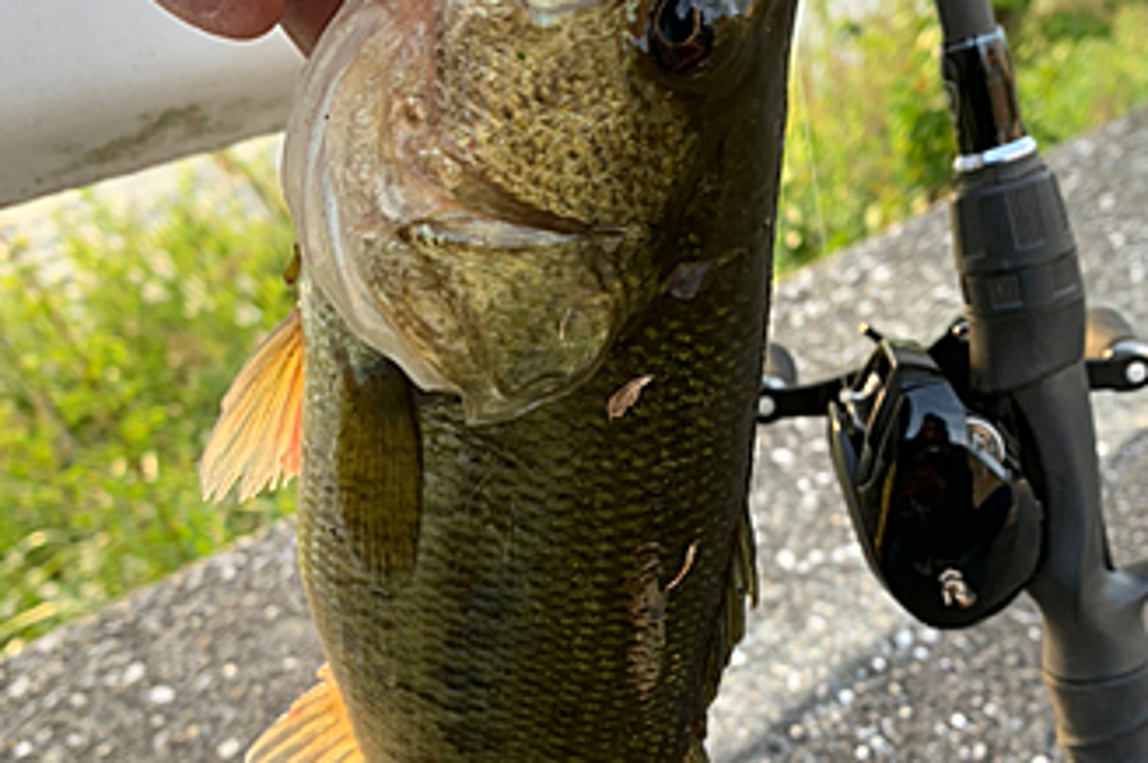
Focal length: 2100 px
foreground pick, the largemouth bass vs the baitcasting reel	largemouth bass
